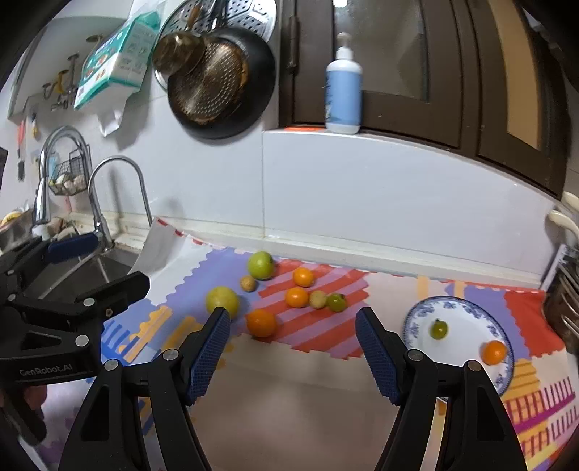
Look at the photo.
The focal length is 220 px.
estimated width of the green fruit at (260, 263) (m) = 0.047
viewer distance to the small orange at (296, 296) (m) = 0.320
